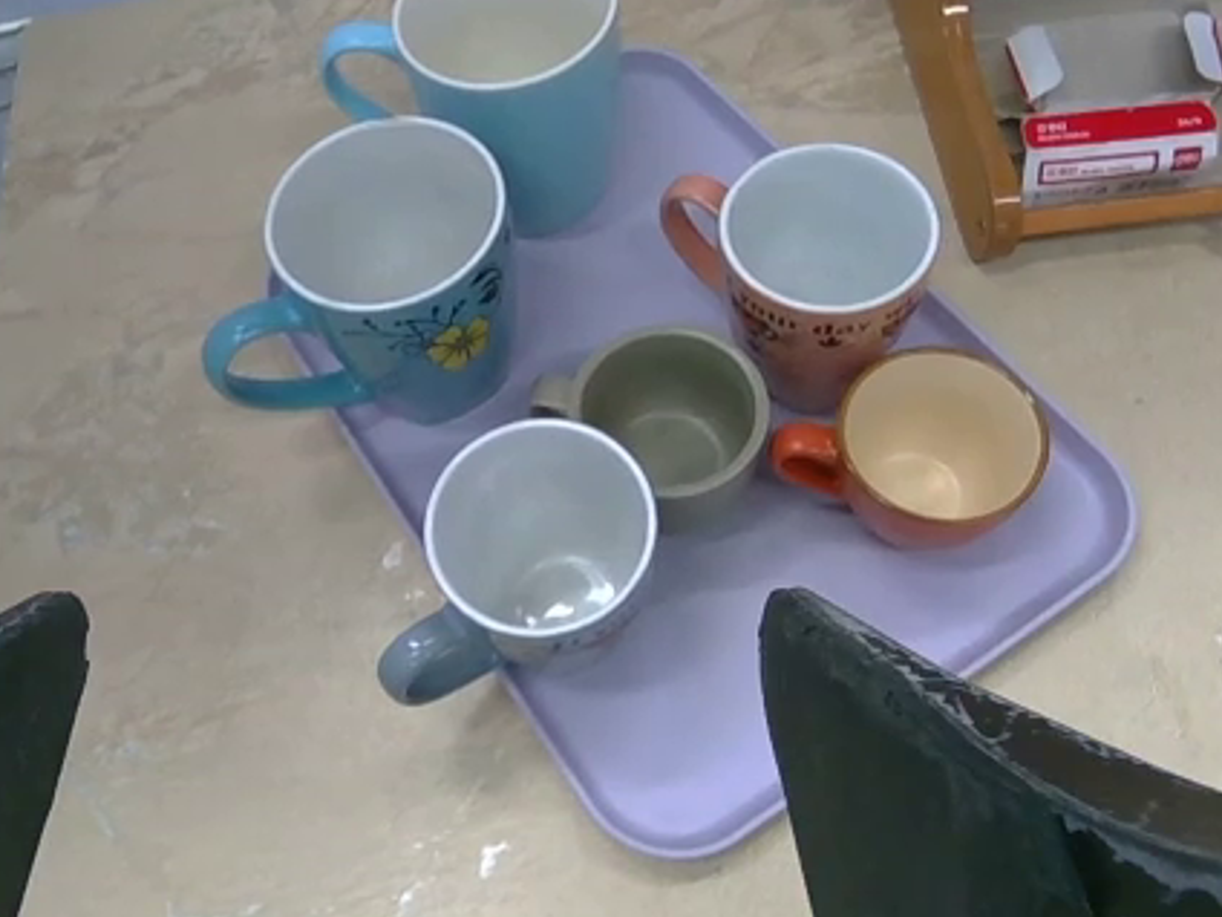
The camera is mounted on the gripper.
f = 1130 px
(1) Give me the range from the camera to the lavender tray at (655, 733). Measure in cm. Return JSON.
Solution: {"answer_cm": 38.4}
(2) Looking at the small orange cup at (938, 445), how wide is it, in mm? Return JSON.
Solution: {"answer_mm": 69}
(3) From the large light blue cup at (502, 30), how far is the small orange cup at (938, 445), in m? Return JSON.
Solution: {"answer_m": 0.237}
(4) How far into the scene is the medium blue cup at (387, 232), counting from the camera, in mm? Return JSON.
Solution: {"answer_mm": 417}
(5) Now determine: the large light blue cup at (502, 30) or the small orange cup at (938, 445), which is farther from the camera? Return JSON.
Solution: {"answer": "large light blue cup"}
